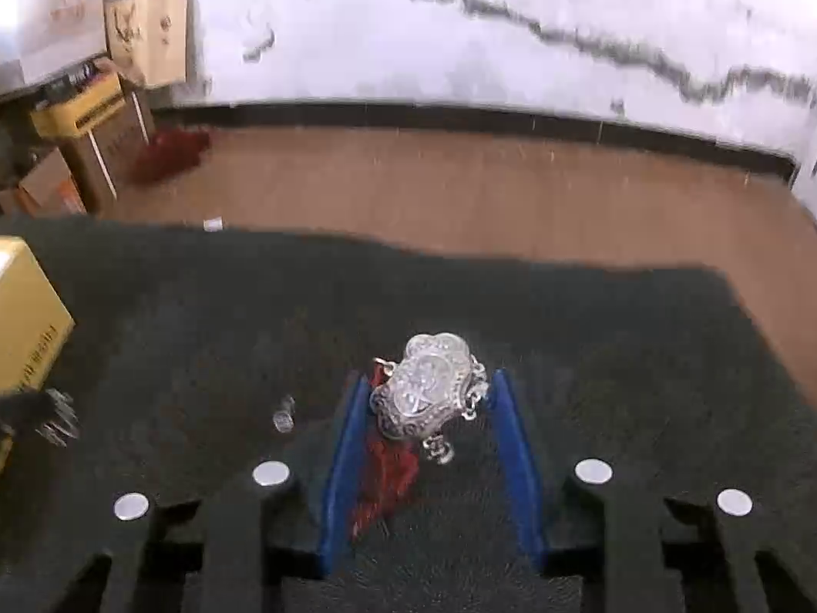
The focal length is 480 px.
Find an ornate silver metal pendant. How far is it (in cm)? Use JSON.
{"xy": [437, 384], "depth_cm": 12.0}
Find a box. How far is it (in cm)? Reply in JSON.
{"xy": [146, 29], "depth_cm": 119.9}
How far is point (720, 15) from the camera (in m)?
1.12
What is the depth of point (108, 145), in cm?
121.4
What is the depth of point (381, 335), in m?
0.37
